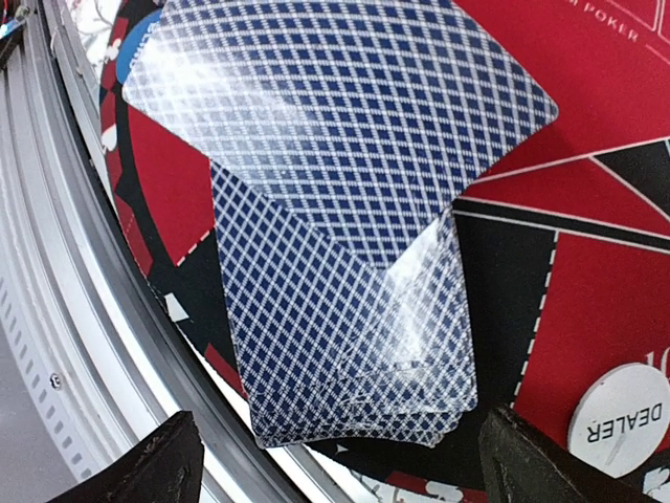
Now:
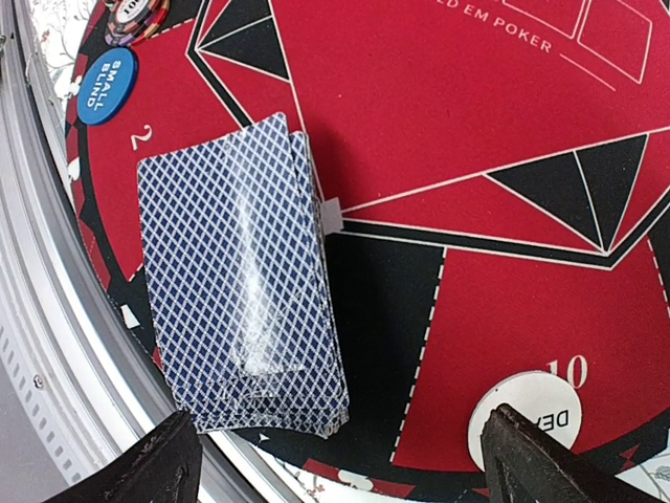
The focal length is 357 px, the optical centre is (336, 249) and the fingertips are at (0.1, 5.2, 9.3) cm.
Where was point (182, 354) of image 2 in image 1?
[265, 353]
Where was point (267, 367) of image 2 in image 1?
[375, 366]
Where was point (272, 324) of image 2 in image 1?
[386, 313]
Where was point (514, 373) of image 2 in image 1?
[617, 365]
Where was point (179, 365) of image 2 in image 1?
[261, 366]
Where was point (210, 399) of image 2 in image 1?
[297, 408]
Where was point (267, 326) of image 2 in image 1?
[378, 316]
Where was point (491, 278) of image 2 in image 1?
[599, 265]
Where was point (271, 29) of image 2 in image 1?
out of view
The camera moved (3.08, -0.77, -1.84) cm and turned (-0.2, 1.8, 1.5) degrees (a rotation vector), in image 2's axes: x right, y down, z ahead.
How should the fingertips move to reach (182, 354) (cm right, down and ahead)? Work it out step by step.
Same point in image 1: (265, 353)
Lens distortion: too large to triangulate
Depth ≈ 11.0 cm
Right of the camera ≈ -5.2 cm
Down from the camera ≈ 3.6 cm
Offset = (right, down, depth) − fingertips = (-5.2, 3.6, 11.0) − (0.1, 5.2, 9.3) = (-5.3, -1.6, 1.7) cm
Would the fingertips close on that exact spot? no
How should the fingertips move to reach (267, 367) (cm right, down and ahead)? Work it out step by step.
Same point in image 1: (375, 366)
Lens distortion: small
With the camera's turn undone = (375, 366) rotated by (0.2, -1.8, -1.5) degrees = (367, 363)
Shift in x = 367 − 267 = 100 px
Pixels from centre = 367 − 336 = 31 px
Depth = (focal length × move right − pixels from centre × move ahead) ÷ shift = (357 × 3.08 − 31 × (-1.84)) ÷ 100 = (1099.56 − (-57.04)) ÷ 100 = 1156.6 ÷ 100 = 11.6 cm
Right of the camera ≈ -2.4 cm
Down from the camera ≈ 4.0 cm
Offset = (right, down, depth) − fingertips = (-2.4, 4.0, 11.6) − (0.1, 5.2, 9.3) = (-2.5, -1.2, 2.3) cm
Would the fingertips close on that exact spot? no
